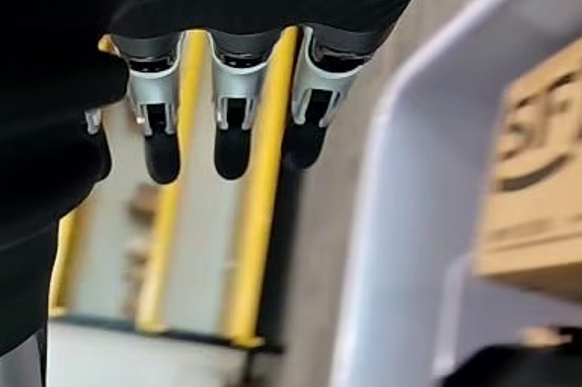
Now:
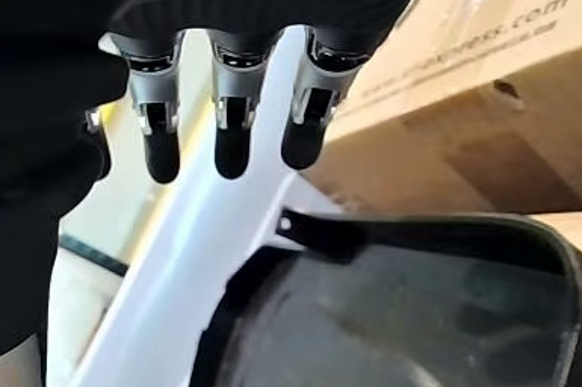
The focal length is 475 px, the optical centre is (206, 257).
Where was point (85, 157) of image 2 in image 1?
on the gripper
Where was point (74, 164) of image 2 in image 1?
on the gripper
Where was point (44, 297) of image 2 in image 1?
on the gripper
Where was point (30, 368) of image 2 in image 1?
on the gripper
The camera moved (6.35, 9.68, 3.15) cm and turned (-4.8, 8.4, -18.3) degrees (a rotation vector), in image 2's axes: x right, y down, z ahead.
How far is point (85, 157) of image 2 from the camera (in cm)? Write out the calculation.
Same point in image 1: it moves with the camera, so can't triangulate
Estimated depth ≈ 6.5 cm
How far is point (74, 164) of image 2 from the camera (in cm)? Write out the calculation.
Same point in image 1: it moves with the camera, so can't triangulate
Estimated depth ≈ 6.3 cm
